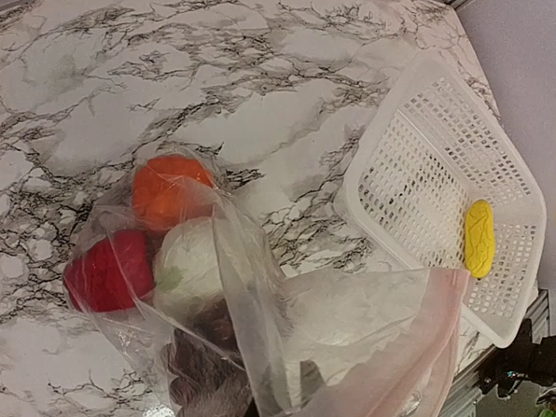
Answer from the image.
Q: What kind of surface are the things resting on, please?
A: A white and grey marble-patterned surface
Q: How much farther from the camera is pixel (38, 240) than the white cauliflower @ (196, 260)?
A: 0.036m.
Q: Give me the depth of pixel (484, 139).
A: 0.382m.
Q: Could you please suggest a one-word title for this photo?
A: Sorting
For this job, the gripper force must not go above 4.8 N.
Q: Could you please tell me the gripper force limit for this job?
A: 4.8 N
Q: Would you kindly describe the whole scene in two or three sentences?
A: A clear plastic bag holding several colourful rounded items, including red, orange, white and dark ones, lies on a marble-patterned surface. To the right is a white perforated plastic basket with a single yellow oblong object inside.
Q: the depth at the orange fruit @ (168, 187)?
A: 0.255m.
